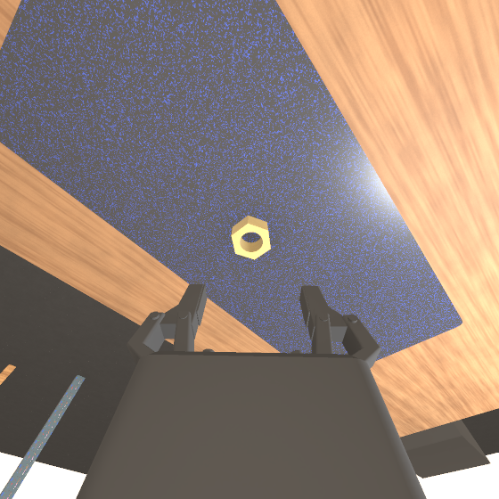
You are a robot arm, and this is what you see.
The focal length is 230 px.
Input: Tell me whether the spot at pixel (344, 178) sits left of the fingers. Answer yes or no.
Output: No.
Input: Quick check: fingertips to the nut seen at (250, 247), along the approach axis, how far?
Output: I'd say 4.2 inches.
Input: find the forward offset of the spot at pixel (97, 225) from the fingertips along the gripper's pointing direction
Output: Roughly 4.6 inches.
